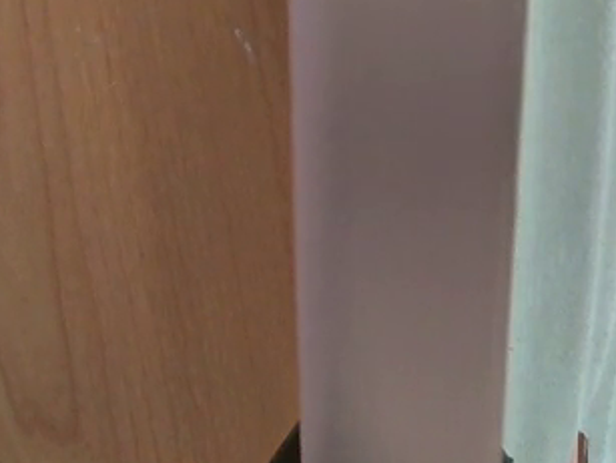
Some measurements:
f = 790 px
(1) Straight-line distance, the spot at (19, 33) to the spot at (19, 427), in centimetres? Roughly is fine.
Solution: 12 centimetres.
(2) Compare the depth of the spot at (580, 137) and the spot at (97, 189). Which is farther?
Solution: The spot at (97, 189).
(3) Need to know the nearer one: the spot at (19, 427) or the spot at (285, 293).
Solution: The spot at (285, 293).
